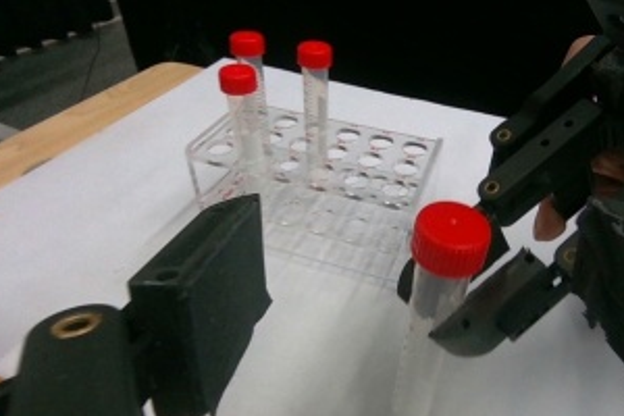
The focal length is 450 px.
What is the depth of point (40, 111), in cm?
161.9
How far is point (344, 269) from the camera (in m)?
0.314
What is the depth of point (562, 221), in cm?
18.8
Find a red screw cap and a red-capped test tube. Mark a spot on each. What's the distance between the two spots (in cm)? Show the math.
Red screw cap: pixel (454, 231), depth ≈ 12.1 cm
Red-capped test tube: pixel (236, 73), depth ≈ 25.3 cm
Offset in the image plane ≈ 12.9 cm
Depth offset = 25.3 - 12.1 = 13.2 cm
Total distance = √(offset in the image plane² + depth offset²) = √(12.9² + 13.2²) = 18.5 cm
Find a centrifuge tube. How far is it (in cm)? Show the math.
Position in the image: (315, 50)
Opposite edges: (315, 40), (315, 188)
Apparent span = 188 - 40 = 148 px
Actual span ≈ 9.6 cm
Depth = focal length · actual span / apparent span = 450 · 9.6 / 148 = 29.2 cm
